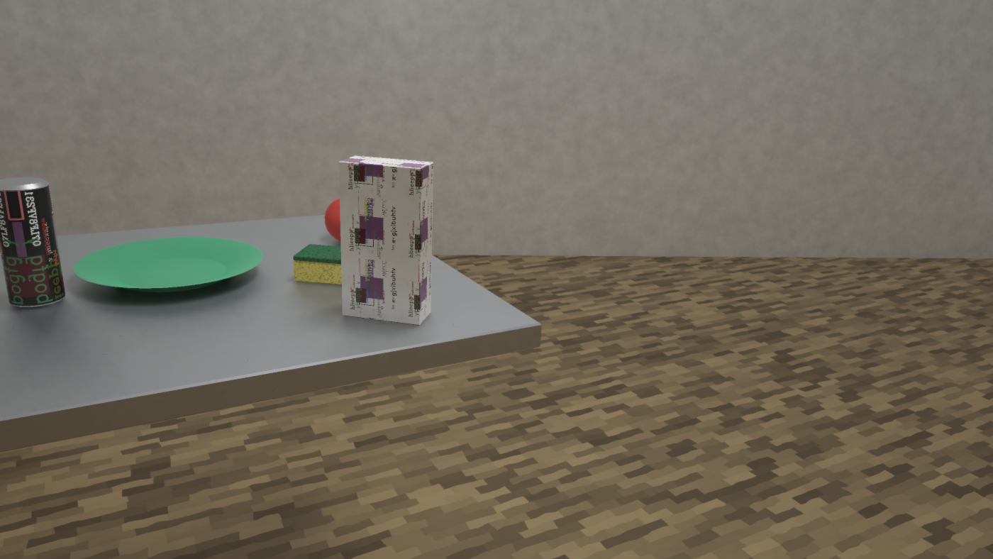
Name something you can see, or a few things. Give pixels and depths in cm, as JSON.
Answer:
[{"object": "can", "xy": [29, 244], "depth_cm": 76.4}]

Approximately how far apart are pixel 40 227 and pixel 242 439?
1.243 metres

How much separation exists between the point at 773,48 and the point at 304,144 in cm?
222.5

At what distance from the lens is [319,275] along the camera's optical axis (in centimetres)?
90.2

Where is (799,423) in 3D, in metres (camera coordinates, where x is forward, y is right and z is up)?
(2.117, 0.873, -0.417)

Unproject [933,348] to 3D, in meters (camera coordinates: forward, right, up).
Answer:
(2.707, 1.614, -0.255)

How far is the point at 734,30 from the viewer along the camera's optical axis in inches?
133.81

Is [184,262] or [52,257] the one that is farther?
[184,262]

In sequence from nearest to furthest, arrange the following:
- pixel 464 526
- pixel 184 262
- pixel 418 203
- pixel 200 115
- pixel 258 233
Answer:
pixel 418 203 < pixel 184 262 < pixel 258 233 < pixel 464 526 < pixel 200 115

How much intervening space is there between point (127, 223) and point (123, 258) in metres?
2.690

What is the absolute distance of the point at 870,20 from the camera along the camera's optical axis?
3464mm

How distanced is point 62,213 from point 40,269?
9.545 feet

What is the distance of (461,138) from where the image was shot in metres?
3.397

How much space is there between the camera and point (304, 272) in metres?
0.903

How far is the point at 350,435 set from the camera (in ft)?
6.378

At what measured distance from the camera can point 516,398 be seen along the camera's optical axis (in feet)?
7.179

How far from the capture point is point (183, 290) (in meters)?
0.859

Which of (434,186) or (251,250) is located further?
(434,186)
